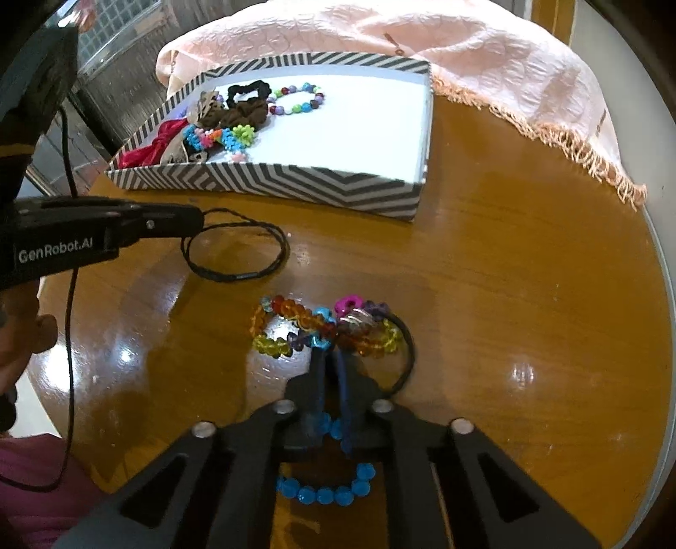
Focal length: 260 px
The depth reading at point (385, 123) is 197 mm.
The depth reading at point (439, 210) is 158 mm.
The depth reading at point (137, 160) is 199 mm.
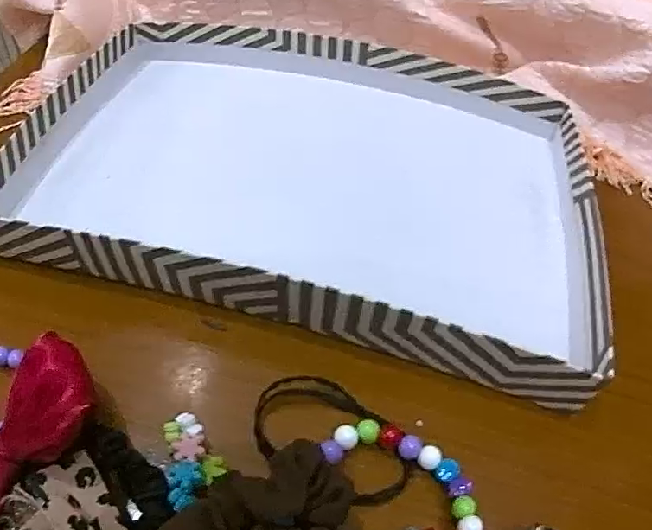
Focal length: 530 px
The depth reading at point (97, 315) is 237 mm.
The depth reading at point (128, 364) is 221 mm.
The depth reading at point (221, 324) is 239 mm.
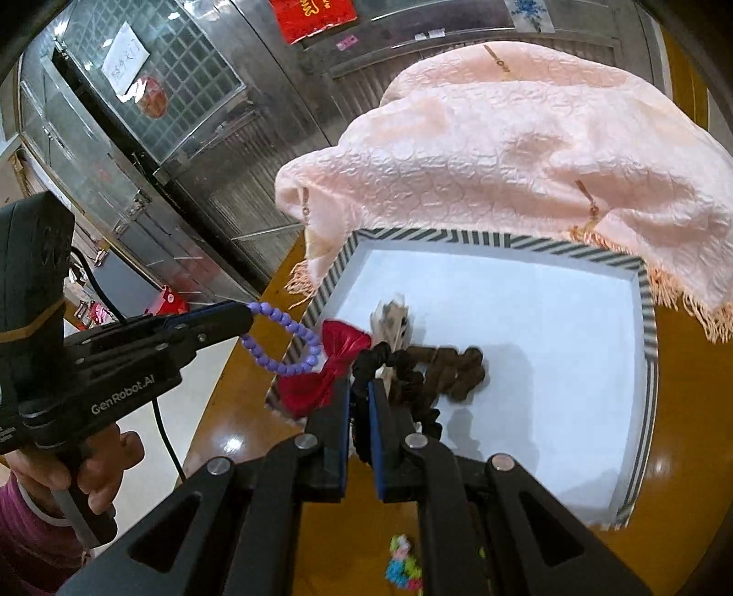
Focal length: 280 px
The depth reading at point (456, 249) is 281 mm.
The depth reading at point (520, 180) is 224 mm.
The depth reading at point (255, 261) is 1313 mm.
